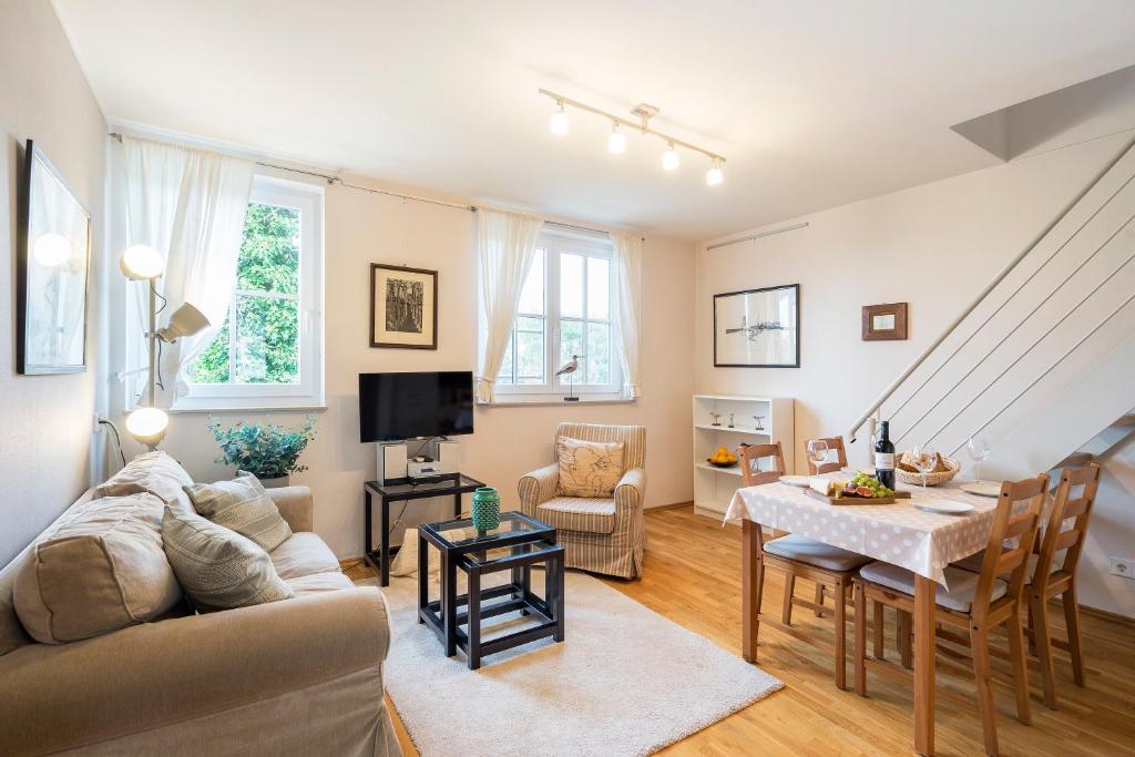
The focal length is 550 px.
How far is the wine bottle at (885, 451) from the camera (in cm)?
230.5
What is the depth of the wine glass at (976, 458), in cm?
254.6
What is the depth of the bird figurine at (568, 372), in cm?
459.4
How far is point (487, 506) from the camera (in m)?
2.68
